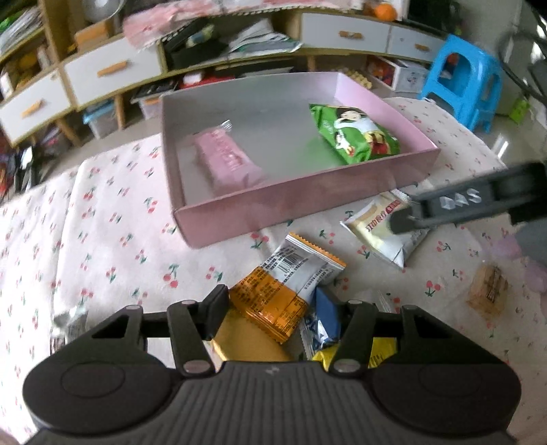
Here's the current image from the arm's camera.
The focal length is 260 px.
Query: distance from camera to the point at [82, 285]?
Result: 6.6 inches.
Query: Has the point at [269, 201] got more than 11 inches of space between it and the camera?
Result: No.
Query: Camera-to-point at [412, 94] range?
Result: 43.5 inches.
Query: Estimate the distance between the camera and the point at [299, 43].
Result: 31.5 inches.
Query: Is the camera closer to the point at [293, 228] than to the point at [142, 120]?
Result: Yes.
